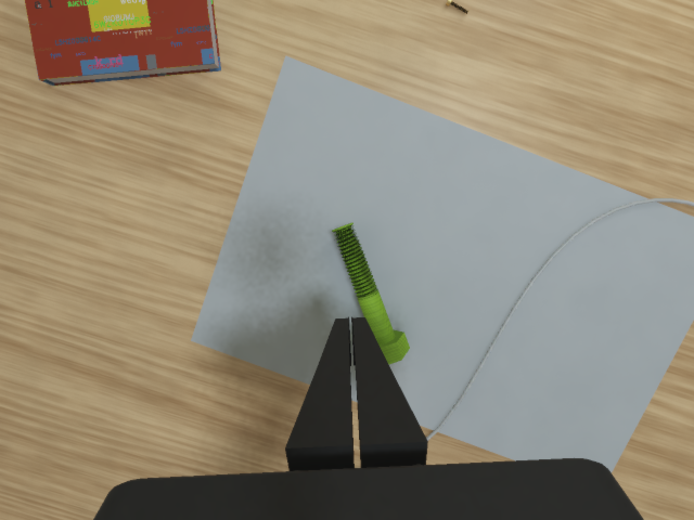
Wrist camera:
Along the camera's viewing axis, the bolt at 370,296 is 287 mm out.
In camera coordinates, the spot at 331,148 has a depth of 296 mm.
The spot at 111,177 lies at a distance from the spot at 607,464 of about 525 mm.
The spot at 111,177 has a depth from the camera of 305 mm.
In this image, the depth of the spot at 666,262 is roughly 303 mm.
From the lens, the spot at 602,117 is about 289 mm away.
